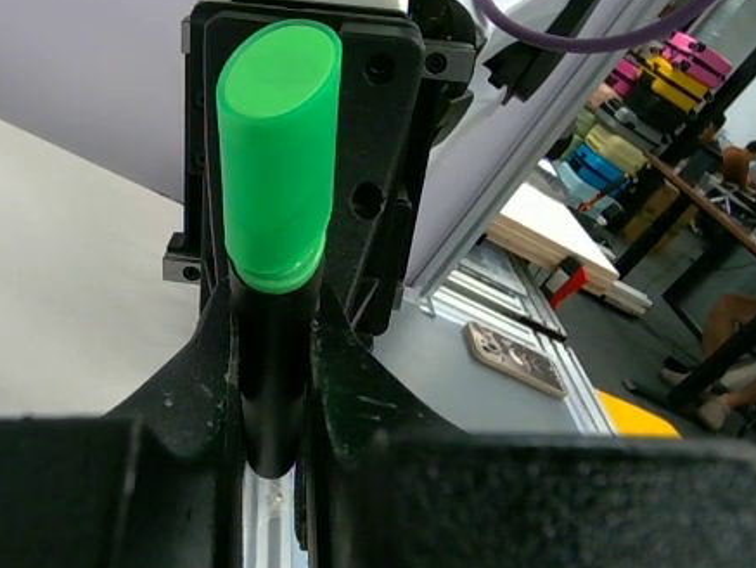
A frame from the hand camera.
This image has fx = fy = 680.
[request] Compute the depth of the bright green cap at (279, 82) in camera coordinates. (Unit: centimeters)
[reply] 9.1 cm.
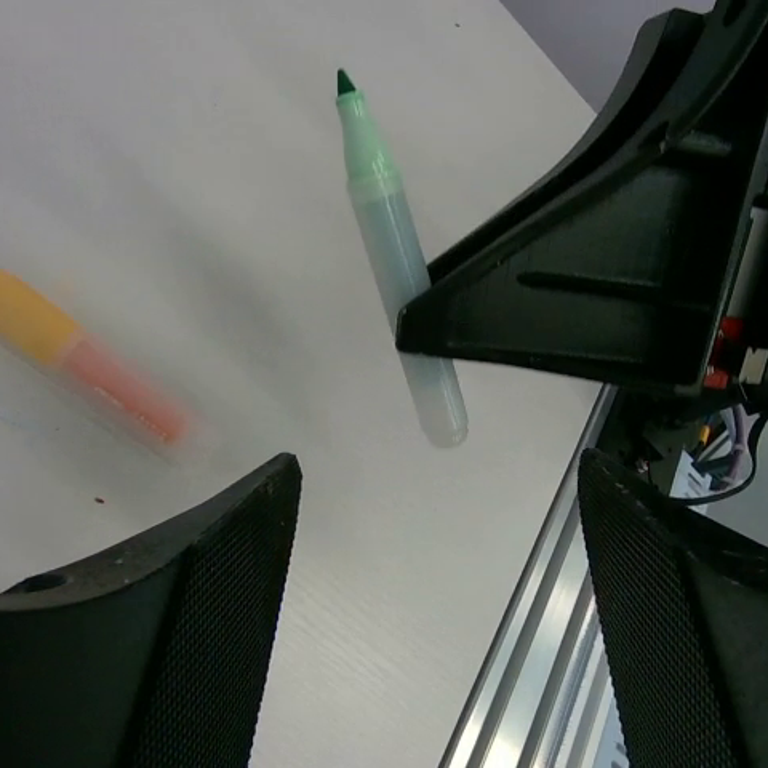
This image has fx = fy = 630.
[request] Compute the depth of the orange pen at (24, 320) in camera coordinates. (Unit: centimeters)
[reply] 25.7 cm.
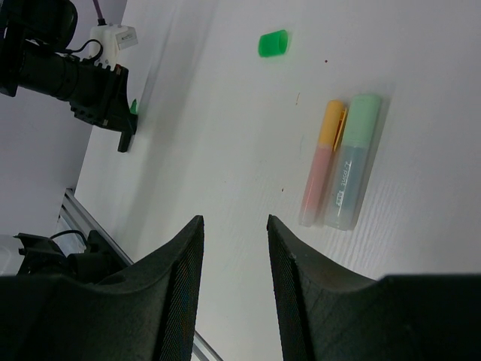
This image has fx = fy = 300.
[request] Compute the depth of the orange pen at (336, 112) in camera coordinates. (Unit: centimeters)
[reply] 26.2 cm.
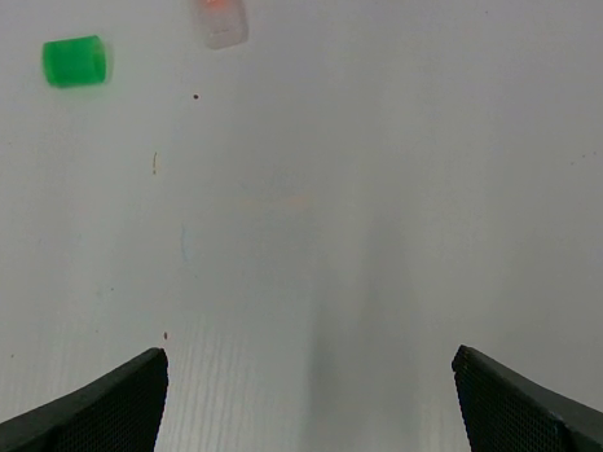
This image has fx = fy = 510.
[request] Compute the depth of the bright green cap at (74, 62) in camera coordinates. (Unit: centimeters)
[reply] 28.4 cm.
